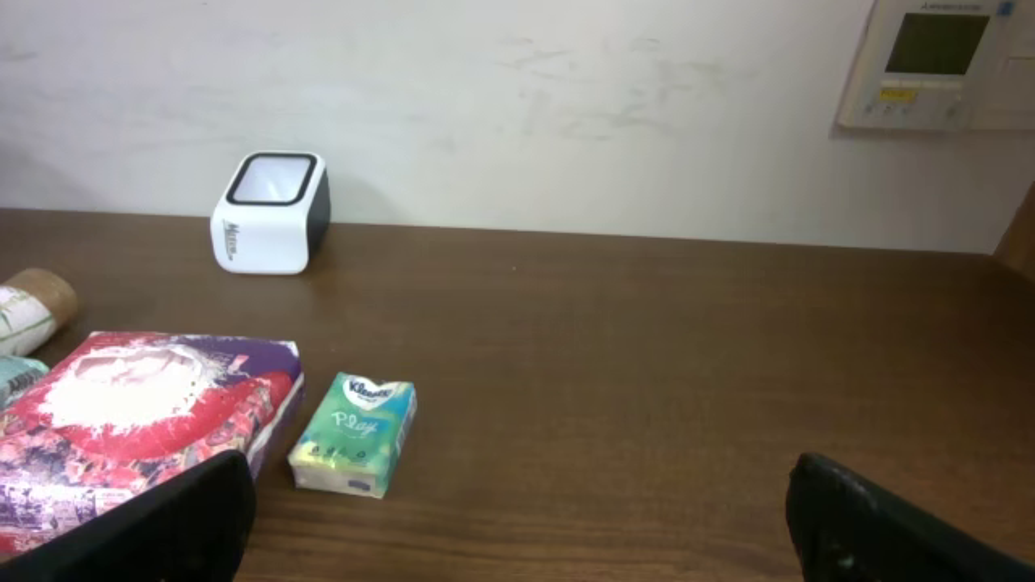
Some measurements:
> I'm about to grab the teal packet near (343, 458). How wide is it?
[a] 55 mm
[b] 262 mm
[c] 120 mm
[a]
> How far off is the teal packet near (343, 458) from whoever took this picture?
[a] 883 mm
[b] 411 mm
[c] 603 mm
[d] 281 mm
[d]
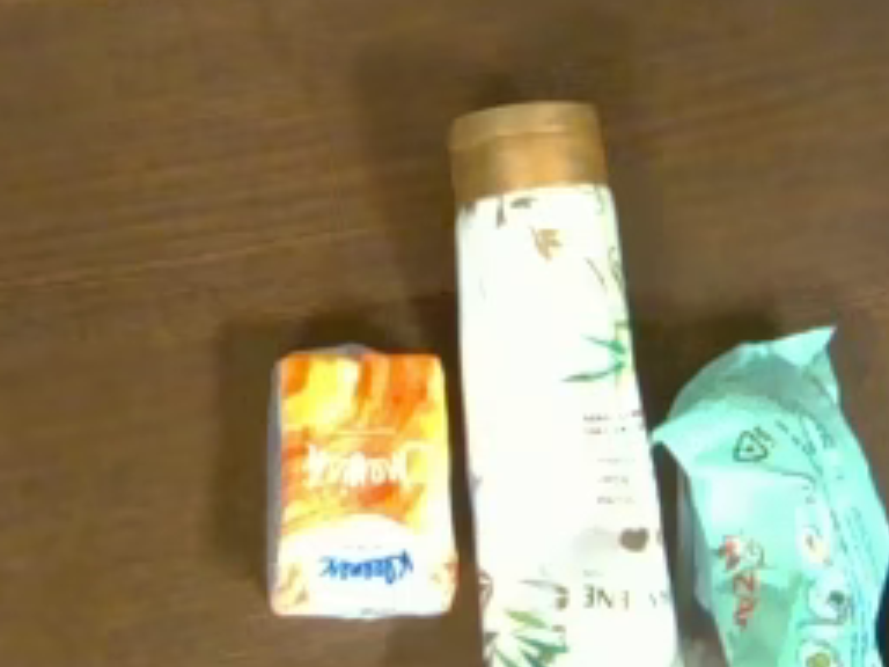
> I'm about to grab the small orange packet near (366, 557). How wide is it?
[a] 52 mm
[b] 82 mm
[a]
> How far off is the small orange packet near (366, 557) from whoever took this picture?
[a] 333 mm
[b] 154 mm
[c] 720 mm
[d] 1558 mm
[a]
